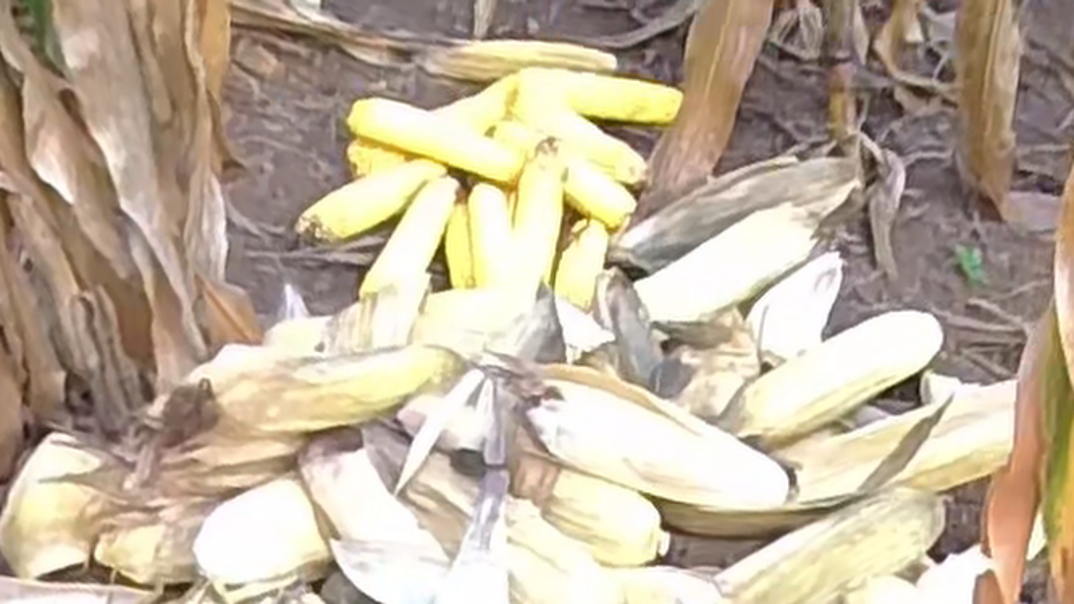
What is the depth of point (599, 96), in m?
1.44
